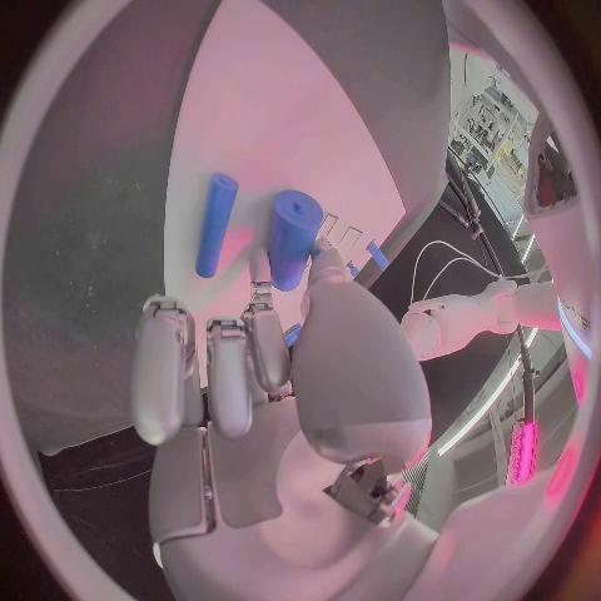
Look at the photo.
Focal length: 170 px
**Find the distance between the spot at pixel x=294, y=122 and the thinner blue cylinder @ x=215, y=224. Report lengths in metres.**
0.064 m

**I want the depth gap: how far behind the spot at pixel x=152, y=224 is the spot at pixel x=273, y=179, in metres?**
0.027 m

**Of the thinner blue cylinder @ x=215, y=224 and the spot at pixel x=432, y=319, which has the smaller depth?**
the thinner blue cylinder @ x=215, y=224

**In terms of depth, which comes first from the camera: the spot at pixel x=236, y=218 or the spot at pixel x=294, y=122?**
the spot at pixel x=294, y=122

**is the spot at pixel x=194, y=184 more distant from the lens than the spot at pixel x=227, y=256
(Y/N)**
N

